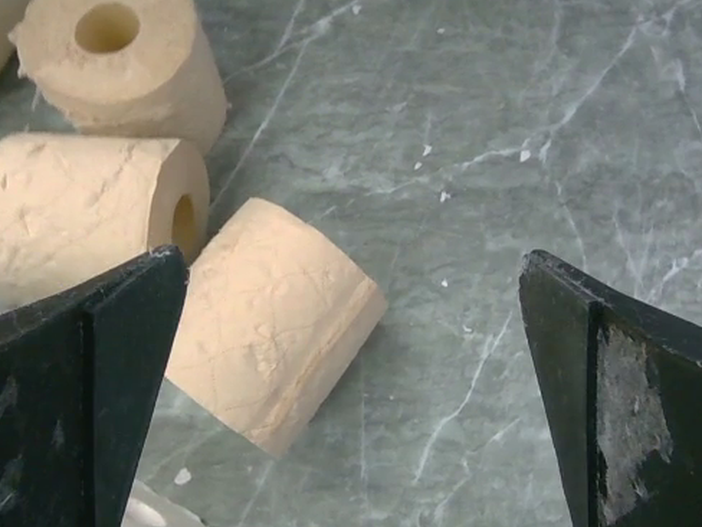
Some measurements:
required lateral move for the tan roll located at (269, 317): left
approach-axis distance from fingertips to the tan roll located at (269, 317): 5.4 centimetres
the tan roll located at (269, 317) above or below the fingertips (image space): below
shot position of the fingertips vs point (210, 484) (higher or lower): higher
